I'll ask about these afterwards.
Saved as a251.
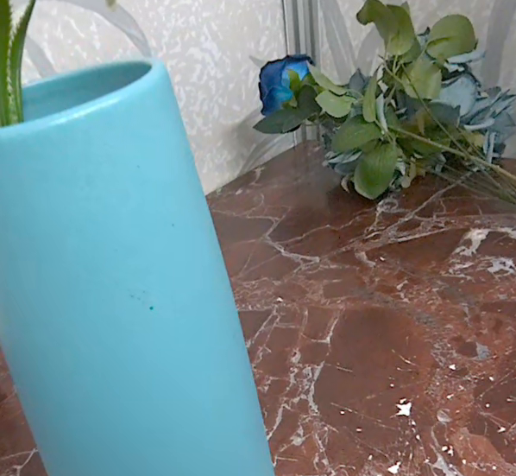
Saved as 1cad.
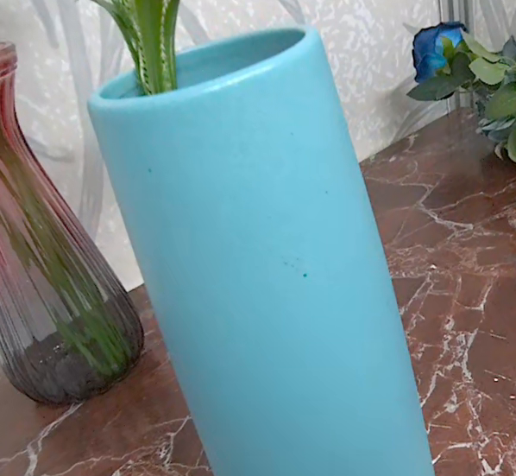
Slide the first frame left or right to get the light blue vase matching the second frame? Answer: right
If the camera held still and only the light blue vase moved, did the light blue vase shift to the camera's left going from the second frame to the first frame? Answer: yes
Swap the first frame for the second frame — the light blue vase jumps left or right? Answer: right
